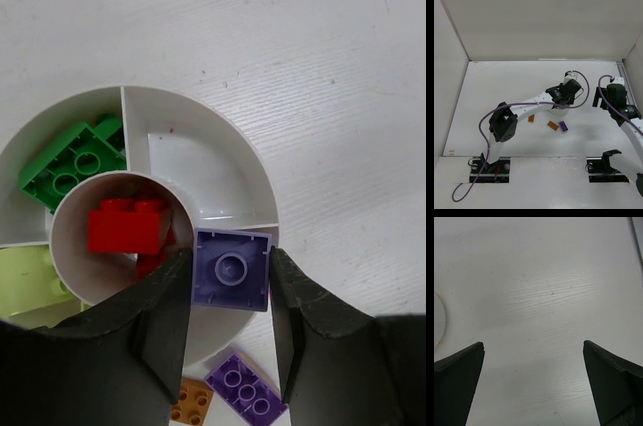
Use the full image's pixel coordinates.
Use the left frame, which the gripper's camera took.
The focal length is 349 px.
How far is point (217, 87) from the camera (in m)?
0.263
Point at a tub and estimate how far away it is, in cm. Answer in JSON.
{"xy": [205, 160], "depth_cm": 25.7}
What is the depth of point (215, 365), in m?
0.278
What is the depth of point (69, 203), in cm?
14.7
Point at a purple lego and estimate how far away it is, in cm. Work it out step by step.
Pixel: (231, 272)
Opposite edges: (228, 307), (233, 231)
Size in the image = √((233 - 228)² + (307 - 231)²) = 76 px
True size ≈ 3.1 cm
Depth = focal length · true size / size in the image = 349 · 3.1 / 76 = 14.2 cm
